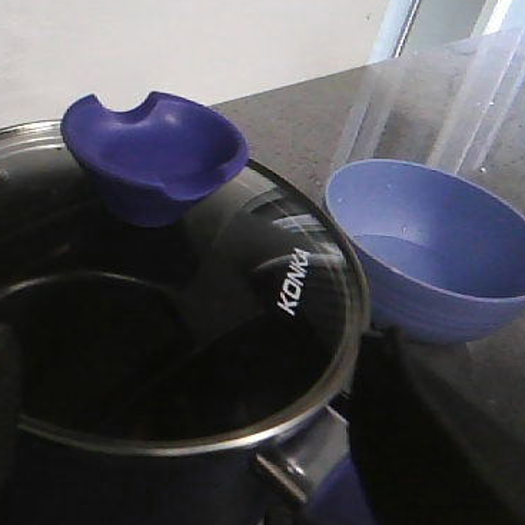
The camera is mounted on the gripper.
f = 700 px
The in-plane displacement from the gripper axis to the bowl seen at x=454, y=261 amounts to 19.3 centimeters to the right and 16.2 centimeters down.
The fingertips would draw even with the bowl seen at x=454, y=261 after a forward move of 35.6 centimeters.
